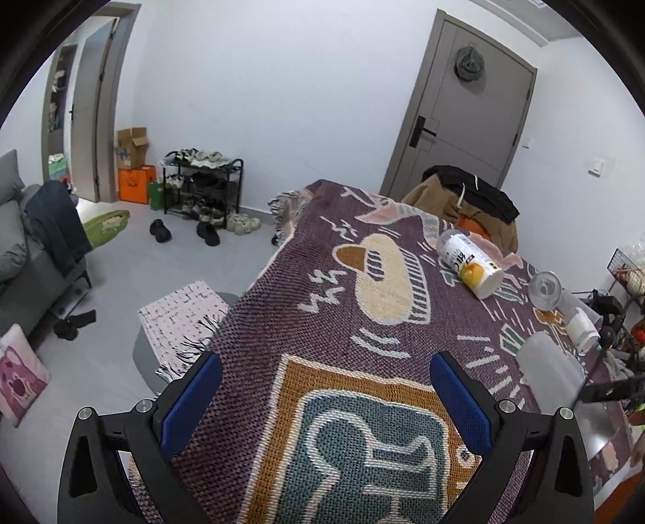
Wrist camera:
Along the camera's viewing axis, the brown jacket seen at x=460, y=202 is 3.1 feet out.
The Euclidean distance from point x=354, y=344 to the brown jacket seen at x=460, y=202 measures 3.4 feet.
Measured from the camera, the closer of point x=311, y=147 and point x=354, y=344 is point x=354, y=344.
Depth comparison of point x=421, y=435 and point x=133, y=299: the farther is point x=133, y=299.
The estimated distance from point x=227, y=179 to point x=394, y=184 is 3.8 feet.
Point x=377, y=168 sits 5.1 feet from the camera.
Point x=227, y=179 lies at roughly 5.0 feet from the camera.
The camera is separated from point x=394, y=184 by 5.3 feet.
